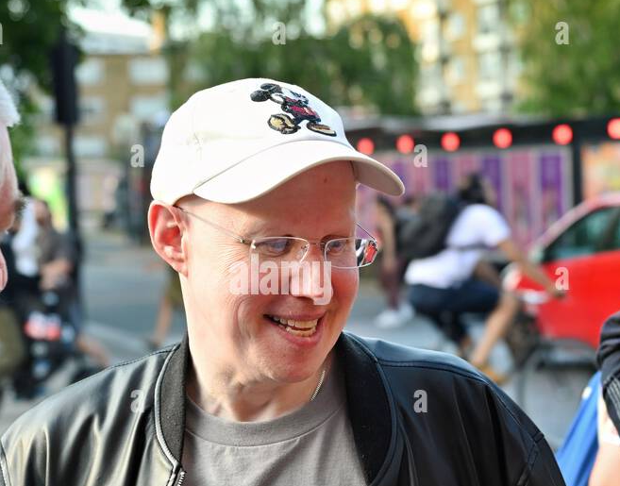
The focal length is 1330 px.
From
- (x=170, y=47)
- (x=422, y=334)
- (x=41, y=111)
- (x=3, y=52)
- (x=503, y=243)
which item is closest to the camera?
(x=503, y=243)

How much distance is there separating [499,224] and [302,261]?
32.7 ft

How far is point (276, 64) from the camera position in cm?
3811

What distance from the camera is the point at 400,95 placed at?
41.8 meters

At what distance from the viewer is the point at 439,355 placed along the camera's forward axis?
2316 mm

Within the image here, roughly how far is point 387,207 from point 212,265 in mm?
15358

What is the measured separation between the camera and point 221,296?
2.15 m

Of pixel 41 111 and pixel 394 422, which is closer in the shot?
pixel 394 422

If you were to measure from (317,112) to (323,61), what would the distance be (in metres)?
38.0

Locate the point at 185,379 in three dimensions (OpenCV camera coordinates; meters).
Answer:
(-0.21, 0.23, 2.22)

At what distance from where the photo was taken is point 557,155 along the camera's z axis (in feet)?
64.6

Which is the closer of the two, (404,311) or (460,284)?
(460,284)

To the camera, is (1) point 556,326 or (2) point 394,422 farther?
(1) point 556,326

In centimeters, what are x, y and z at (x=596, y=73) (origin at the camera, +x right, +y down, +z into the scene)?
(830, -490, 3919)

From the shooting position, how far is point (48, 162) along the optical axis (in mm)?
66152

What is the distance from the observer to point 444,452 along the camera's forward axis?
2141mm

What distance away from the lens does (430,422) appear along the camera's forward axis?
7.11 ft

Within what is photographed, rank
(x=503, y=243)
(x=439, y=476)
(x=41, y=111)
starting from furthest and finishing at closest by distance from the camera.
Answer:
(x=41, y=111), (x=503, y=243), (x=439, y=476)

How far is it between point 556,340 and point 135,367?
10548mm

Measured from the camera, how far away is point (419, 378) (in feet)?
7.28

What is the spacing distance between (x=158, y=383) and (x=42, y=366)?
32.1 ft

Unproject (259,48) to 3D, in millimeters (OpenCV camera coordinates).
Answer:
(-1433, -5436, 37750)

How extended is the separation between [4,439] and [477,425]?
82 cm
